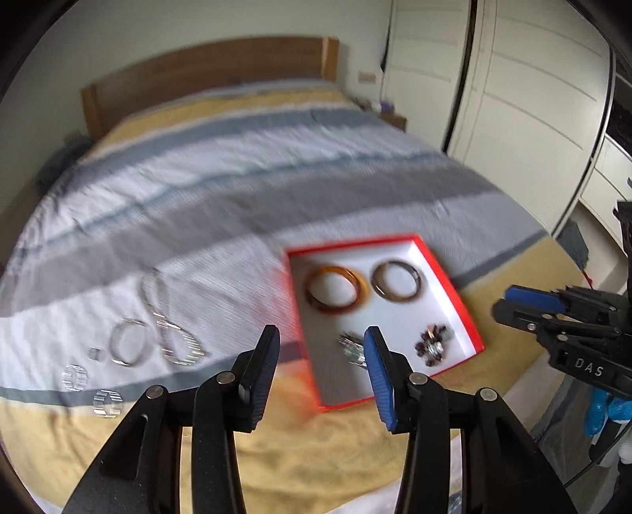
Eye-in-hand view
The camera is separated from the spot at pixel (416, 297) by 32.1 cm.
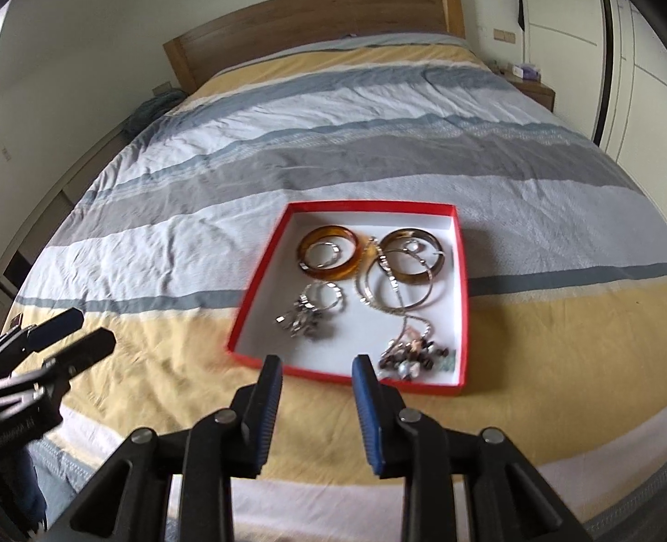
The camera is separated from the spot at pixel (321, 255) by 33.0 cm.
